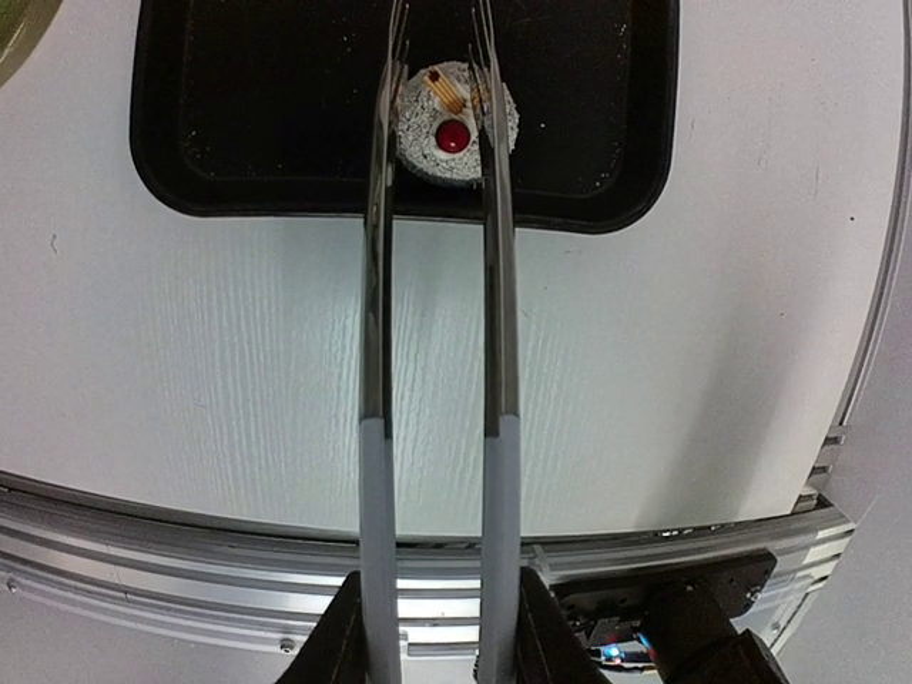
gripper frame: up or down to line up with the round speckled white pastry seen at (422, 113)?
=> up
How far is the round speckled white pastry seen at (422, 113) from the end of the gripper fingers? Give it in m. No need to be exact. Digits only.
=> 0.16
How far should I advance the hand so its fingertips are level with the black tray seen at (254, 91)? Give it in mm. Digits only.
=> 161
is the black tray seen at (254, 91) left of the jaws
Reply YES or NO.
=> YES
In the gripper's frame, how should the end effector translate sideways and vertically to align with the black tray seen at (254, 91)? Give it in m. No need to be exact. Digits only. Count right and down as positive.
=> -0.08, -0.11
